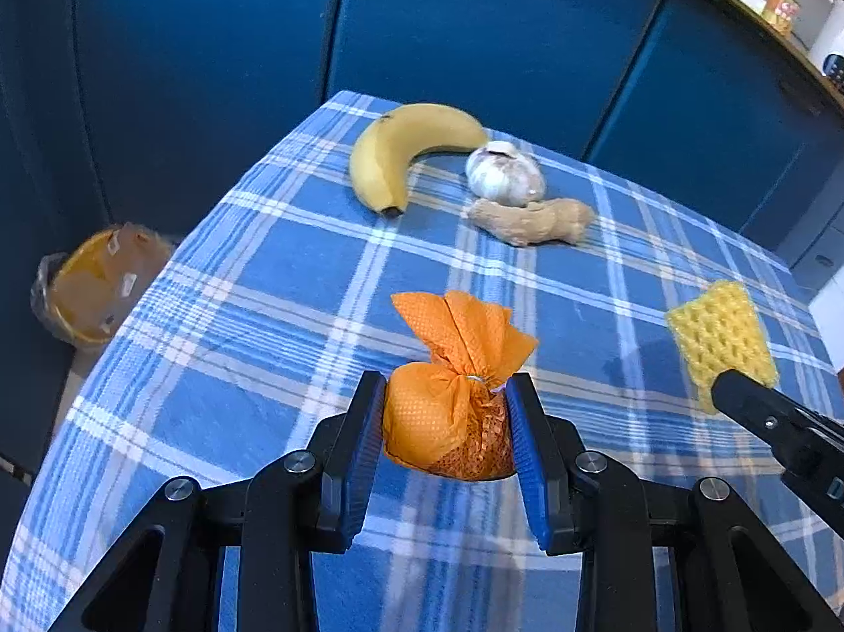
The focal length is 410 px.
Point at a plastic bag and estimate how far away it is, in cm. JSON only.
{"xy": [95, 285], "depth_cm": 48.3}
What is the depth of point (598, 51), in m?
0.451
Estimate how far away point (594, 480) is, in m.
0.073
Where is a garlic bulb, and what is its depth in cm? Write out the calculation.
Pixel: (505, 172)
Opposite edges: (466, 160), (546, 186)
Apparent size = √((546 − 466)² + (186 − 160)²) = 84 px
True size ≈ 5.7 cm
Depth = focal length × true size ÷ apparent size = 410 × 5.7 ÷ 84 = 27.8 cm
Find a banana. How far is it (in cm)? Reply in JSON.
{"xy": [406, 151], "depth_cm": 26.4}
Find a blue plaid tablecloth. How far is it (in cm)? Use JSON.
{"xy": [299, 301], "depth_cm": 18.7}
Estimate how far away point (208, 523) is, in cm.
6.2
